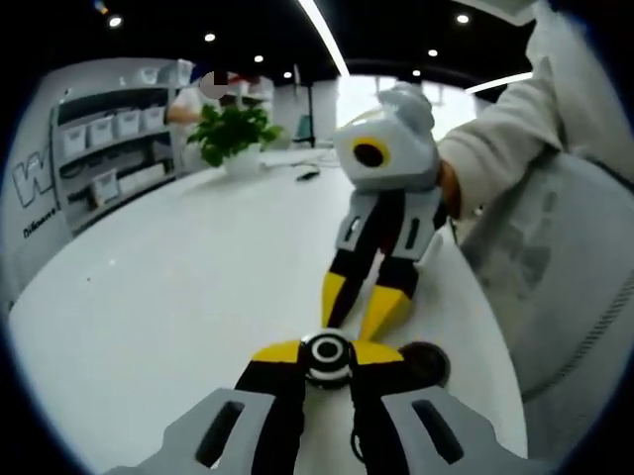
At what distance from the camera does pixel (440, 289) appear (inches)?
Approximately 7.5 inches.

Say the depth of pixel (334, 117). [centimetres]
Approximately 431.4 centimetres.

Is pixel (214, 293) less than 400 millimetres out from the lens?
Yep.

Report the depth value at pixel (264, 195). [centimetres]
Approximately 49.4 centimetres.

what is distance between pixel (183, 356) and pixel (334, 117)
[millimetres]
Approximately 5192 millimetres.

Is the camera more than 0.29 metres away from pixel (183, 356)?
Nope.

